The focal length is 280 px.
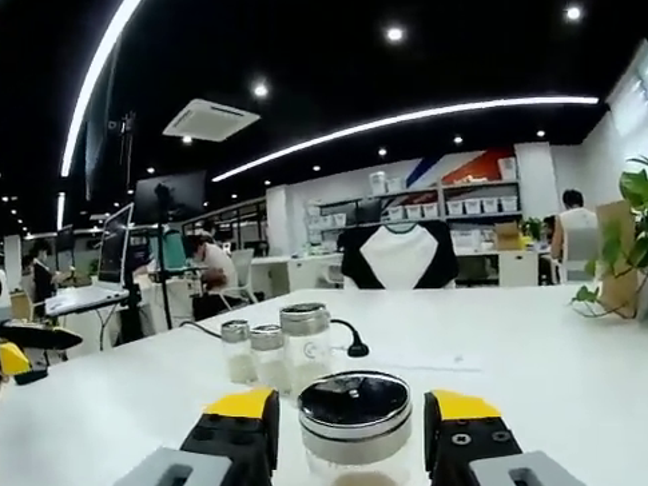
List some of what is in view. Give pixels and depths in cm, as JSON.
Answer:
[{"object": "seasoning bottle", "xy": [356, 461], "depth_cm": 8.6}]

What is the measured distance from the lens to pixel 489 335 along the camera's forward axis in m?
0.435

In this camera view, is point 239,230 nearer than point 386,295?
No

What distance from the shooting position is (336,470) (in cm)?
8.6

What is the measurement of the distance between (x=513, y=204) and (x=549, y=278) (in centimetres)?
232.4

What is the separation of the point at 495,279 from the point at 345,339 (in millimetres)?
3268

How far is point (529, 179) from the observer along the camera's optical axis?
380.3 centimetres

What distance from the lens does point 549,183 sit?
141.86 inches

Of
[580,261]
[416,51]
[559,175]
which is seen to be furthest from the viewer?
[559,175]

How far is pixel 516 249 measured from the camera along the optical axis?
2228mm

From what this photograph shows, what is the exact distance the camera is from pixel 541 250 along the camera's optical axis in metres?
2.042

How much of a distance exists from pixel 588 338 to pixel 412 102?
3.962m

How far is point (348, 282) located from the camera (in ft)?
3.737

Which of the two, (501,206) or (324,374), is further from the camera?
(501,206)

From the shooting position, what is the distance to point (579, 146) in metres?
3.291

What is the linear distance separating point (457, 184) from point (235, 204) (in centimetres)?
438.4

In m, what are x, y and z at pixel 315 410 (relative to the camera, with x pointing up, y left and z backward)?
(-0.071, 0.005, -0.104)

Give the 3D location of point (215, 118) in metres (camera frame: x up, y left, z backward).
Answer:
(1.447, 1.263, -2.860)
